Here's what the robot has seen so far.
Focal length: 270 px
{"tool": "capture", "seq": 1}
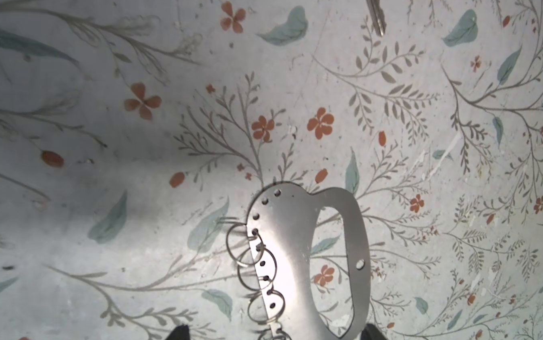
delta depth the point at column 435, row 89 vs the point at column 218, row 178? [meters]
0.05 m, approximately.

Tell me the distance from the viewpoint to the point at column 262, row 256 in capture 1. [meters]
The point at column 262, row 256 in capture 1 sits about 0.16 m away.

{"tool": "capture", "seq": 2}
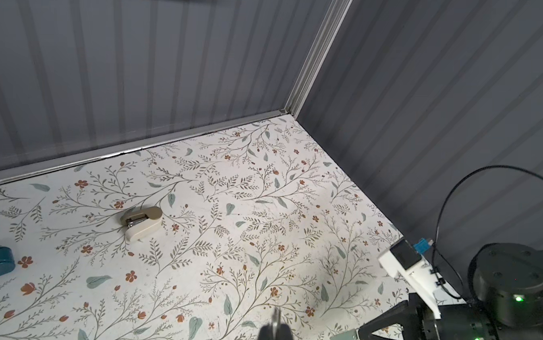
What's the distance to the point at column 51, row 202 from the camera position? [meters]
The point at column 51, row 202 sits about 0.46 m away.

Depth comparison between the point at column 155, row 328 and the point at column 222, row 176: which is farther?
The point at column 222, row 176.

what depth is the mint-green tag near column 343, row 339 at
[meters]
Estimated at 0.46 m.

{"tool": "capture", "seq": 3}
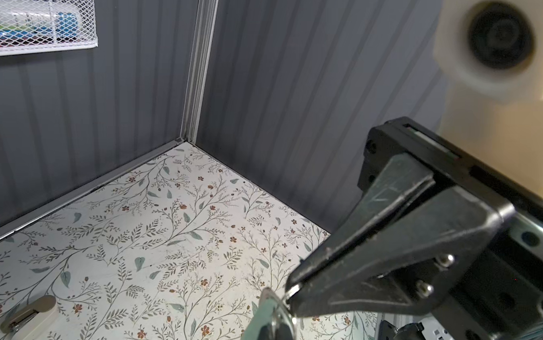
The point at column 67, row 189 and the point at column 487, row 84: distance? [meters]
My estimate is 0.76 m.

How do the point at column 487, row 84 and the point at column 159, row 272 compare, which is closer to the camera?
The point at column 487, row 84, it seems.

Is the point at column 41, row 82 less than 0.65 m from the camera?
Yes

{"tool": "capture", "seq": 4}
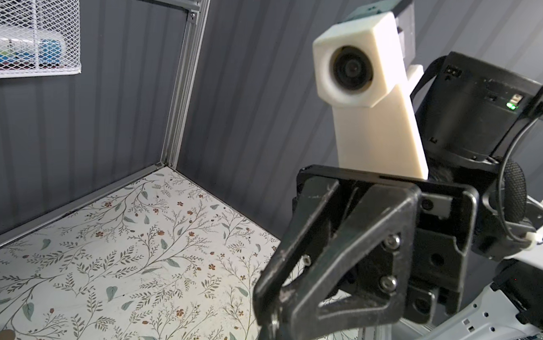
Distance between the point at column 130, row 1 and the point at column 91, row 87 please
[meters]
approx 0.18 m

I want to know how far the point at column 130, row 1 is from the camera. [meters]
Somewhere near 0.56 m.

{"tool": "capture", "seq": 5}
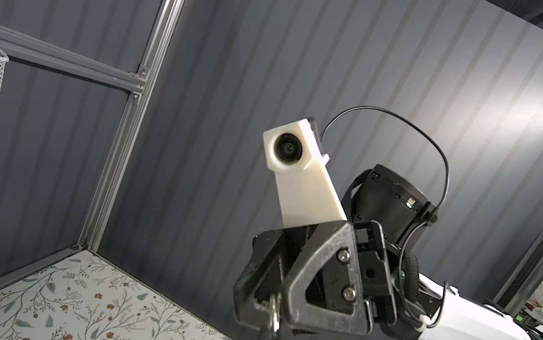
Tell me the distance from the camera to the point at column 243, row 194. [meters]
I'd estimate 0.71 m.

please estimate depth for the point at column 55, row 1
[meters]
Roughly 0.45 m from the viewpoint.

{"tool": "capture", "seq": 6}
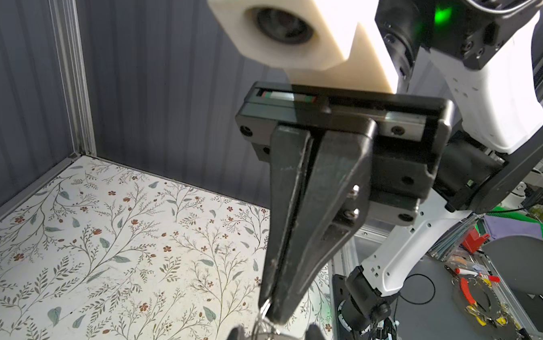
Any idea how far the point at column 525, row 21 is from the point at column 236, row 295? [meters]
I'd say 0.55 m.

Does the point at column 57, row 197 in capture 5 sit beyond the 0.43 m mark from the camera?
Yes

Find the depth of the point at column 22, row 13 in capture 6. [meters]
Roughly 0.54 m from the viewpoint.

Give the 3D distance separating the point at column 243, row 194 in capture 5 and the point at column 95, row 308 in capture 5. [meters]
It's about 0.41 m.

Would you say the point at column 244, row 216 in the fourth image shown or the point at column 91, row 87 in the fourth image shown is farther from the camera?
The point at column 244, row 216 in the fourth image shown, it's more distant.

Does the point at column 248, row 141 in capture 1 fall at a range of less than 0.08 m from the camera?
No

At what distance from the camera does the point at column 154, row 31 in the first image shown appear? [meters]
Its depth is about 0.12 m.

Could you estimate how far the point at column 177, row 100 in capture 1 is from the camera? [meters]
That's 0.13 m.

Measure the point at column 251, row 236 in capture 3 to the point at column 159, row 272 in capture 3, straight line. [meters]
It comes to 0.23 m.

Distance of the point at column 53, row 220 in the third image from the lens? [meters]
0.55 m.

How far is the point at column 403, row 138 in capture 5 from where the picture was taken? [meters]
It's about 0.63 m away.

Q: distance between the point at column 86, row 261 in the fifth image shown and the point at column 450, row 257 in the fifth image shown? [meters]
Straight line: 0.92 m.

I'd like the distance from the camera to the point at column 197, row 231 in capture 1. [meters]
0.14 m from the camera.

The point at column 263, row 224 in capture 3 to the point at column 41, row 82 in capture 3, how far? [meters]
Roughly 0.53 m.

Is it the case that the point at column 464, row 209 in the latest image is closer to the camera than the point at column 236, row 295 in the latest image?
Yes

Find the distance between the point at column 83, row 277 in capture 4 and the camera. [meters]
Approximately 0.51 m.

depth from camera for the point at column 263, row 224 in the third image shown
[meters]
Depth: 0.73 m.

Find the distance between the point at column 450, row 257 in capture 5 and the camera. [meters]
Approximately 0.64 m.

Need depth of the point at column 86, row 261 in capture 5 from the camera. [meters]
0.70 m from the camera.

